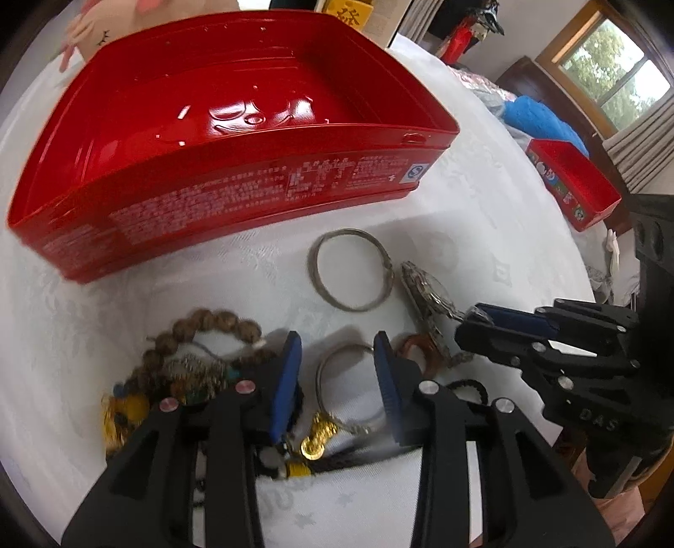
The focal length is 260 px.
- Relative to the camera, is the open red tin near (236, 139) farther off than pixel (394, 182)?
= no
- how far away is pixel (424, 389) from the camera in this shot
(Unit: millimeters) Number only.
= 75
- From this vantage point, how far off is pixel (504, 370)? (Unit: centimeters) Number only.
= 15
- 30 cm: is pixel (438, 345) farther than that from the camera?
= no
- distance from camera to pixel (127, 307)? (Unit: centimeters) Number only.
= 10
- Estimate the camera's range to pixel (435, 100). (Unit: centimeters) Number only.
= 13
